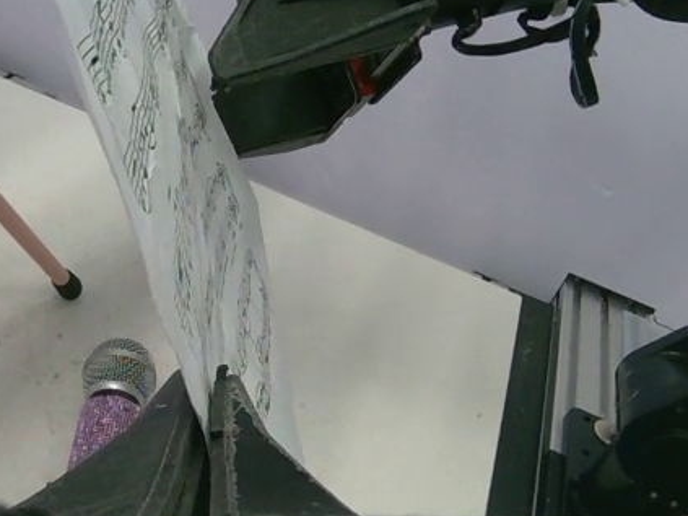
Q: Could you estimate how far the spot at (368, 210) is from the camera in m?
A: 0.817
Q: What distance is there between the spot at (469, 397) and the spot at (368, 210) in m?
A: 0.286
Q: How far is the spot at (17, 383) from where the picture was taken in m?
A: 0.461
Q: Quick check: how far is the spot at (492, 186) from the spot at (17, 383) in m?
A: 0.512
Q: How far is the spot at (492, 186) from where the picture was taken in m?
A: 0.767
Q: Estimate the depth separation of the spot at (469, 397) relative to the spot at (638, 355). I need it in m.
A: 0.099
Q: In this image, is the spot at (648, 100) over 1 m away from the camera? Return a boolean.
A: False
